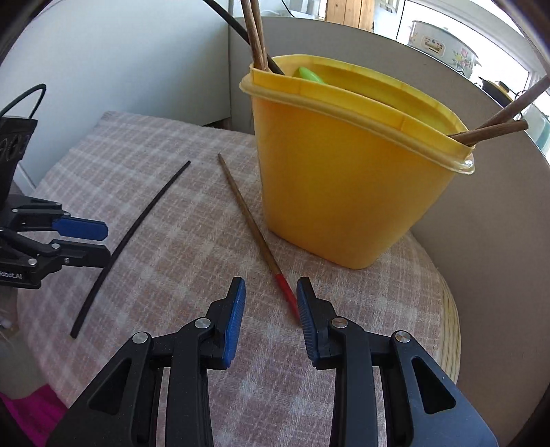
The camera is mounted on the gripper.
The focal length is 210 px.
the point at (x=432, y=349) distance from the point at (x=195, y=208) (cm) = 26
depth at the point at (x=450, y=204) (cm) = 19
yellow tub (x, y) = (x=344, y=192)
